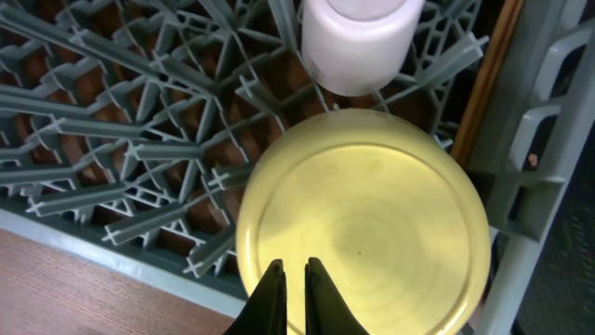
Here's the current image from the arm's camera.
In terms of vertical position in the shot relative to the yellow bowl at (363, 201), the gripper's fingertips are further down.
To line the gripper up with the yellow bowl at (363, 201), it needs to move 2.8 cm to the right.
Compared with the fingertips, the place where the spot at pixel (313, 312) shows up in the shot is lower.
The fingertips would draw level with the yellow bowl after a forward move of 3.7 cm.
